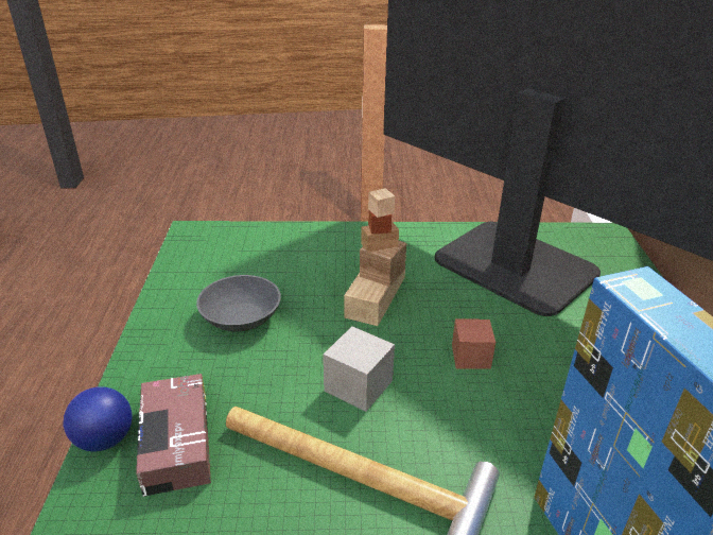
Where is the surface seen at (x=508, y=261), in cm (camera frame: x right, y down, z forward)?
(23.3, -0.9, 94.2)

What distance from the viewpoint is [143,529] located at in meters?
0.599

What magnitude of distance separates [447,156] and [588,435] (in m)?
0.563

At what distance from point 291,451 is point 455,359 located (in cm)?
24.6

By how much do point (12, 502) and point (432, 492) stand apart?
1.520 m

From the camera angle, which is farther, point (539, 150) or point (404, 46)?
point (404, 46)

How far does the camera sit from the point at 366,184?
9.120ft

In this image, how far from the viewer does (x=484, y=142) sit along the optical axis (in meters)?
0.919

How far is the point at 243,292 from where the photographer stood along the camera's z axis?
890mm

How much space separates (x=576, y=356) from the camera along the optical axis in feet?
1.686

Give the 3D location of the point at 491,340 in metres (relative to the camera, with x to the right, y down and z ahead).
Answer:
(0.167, 0.090, 0.761)

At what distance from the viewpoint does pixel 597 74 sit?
75.7cm

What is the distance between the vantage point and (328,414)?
71.9 centimetres

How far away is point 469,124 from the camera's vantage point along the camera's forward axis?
0.925 metres

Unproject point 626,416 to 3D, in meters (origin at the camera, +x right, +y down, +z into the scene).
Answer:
(0.205, 0.113, 0.466)

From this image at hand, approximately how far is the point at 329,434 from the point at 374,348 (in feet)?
0.357

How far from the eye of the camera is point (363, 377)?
695 millimetres

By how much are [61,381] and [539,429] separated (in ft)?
5.904

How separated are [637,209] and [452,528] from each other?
469 millimetres
